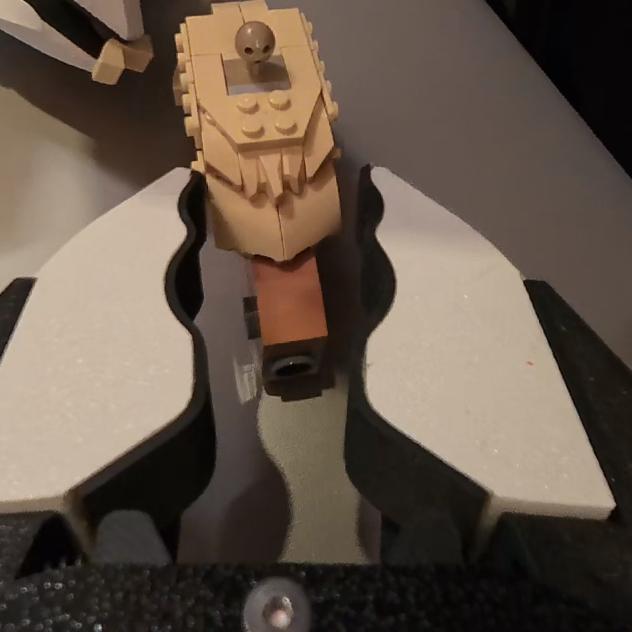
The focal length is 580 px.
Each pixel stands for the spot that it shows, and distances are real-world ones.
* **distance the spot at (62, 252) to the spot at (311, 191):** 2.4 inches
* **the spot at (256, 43) camera distance:** 5.1 inches
* **true distance the spot at (61, 136) to the spot at (21, 311):** 5.2 inches
* **larger camera distance the spot at (311, 191) or the spot at (276, 560):** The spot at (276, 560)
